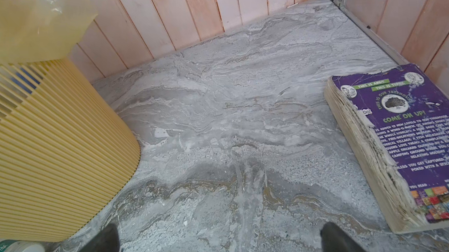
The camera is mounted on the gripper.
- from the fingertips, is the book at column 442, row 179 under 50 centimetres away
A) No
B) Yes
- B
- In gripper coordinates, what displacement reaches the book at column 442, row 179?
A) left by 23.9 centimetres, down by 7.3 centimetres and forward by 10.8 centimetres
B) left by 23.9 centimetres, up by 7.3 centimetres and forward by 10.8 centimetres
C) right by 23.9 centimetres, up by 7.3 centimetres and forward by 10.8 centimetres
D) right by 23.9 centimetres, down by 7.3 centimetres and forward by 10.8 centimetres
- D
